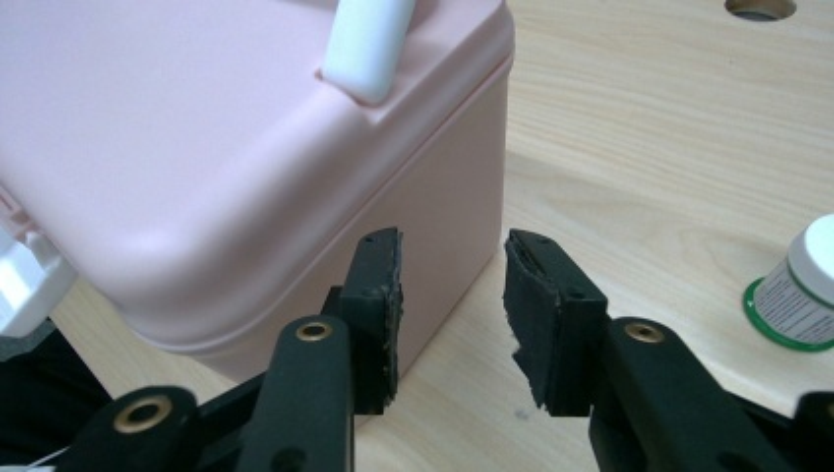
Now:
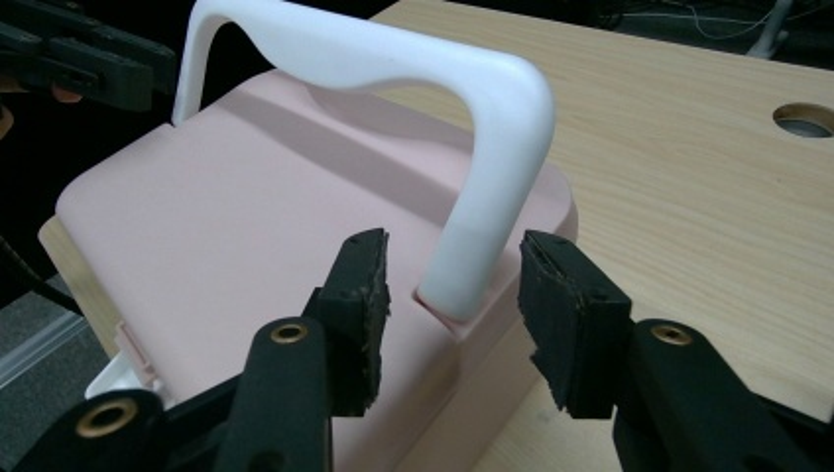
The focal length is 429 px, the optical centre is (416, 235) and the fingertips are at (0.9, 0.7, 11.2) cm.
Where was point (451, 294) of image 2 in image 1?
[358, 68]
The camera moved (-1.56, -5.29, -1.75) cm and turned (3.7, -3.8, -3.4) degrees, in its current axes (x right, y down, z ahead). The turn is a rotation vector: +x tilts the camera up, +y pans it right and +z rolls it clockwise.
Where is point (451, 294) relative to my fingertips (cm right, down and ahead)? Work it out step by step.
In image 1: (358, 68)
Lens distortion: small
With the camera's turn undone = (358, 68) rotated by (-3.7, 3.8, 3.4) degrees = (397, 98)
Shift in y = 98 - 294 = -196 px
Pixels from centre = 98 - 235 = -137 px
Depth = (focal length * move down - pixels from centre * move ahead) / shift = (429 * (-5.29) - (-137) * (-1.75)) / (-196) = (-2269.41 - 239.75) / (-196) = -2509.16 / (-196) = 12.8 cm
Right of the camera = (x - centre x) * depth / focal length = (451 - 416) * 12.8 / 429 = 1.0 cm
Down from the camera = (y - centre y) * depth / focal length = (294 - 235) * 12.8 / 429 = 1.8 cm
Offset = (right, down, depth) - fingertips = (1.0, 1.8, 12.8) - (0.9, 0.7, 11.2) = (0.1, 1.1, 1.6) cm
Between the fingers? maybe
